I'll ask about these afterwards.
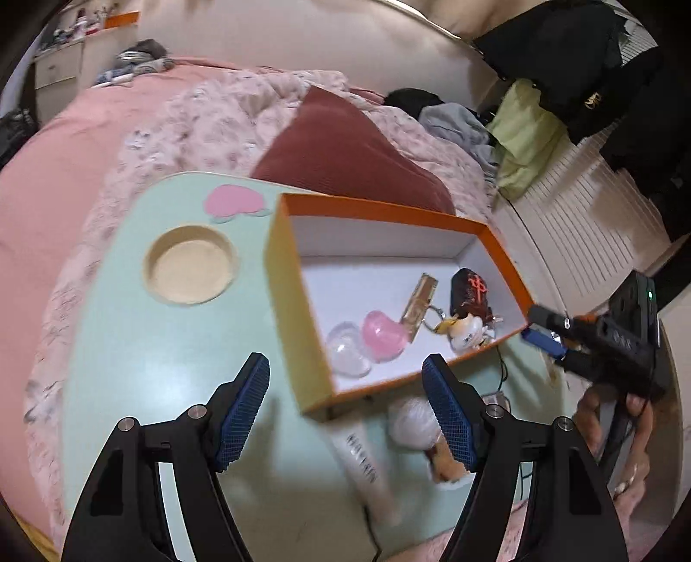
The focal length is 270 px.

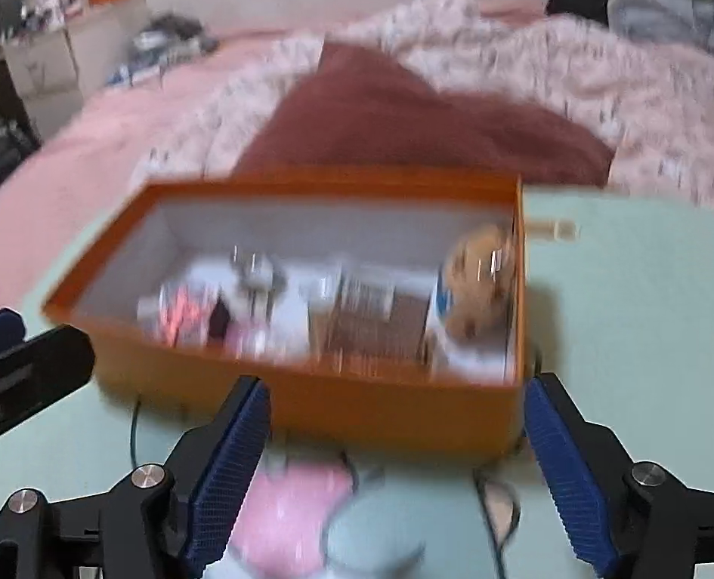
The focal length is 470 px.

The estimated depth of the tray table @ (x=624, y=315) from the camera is 24cm.
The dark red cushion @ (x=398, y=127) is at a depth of 37cm.
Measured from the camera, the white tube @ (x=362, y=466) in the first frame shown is 14cm away.
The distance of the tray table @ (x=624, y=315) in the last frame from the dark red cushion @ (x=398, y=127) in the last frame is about 23cm.
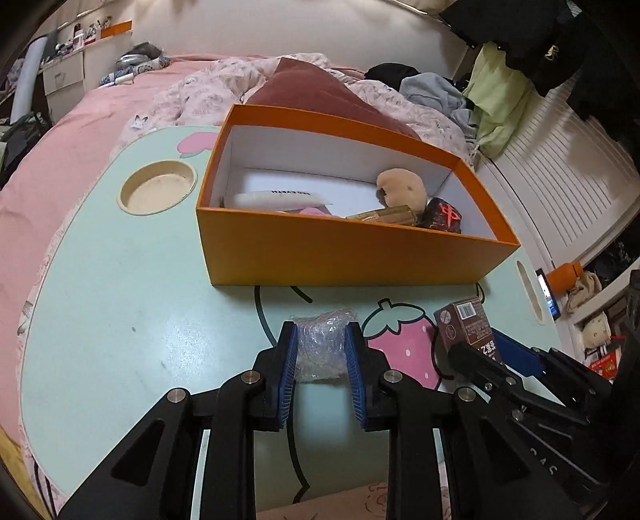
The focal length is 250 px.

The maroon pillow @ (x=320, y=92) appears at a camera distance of 29cm.
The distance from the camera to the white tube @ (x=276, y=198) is 18cm.
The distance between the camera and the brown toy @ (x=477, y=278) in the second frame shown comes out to 22cm.
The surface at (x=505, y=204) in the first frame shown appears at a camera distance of 91cm.
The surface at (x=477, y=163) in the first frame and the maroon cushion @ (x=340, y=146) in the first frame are 93cm apart.
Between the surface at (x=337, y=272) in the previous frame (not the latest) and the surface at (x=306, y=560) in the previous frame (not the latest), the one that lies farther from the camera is the surface at (x=337, y=272) in the previous frame (not the latest).
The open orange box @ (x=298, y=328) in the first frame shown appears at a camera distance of 15cm.
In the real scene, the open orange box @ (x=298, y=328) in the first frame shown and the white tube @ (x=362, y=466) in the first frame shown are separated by 10cm, point to point.
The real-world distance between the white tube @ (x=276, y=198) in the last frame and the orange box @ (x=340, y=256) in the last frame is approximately 7cm.
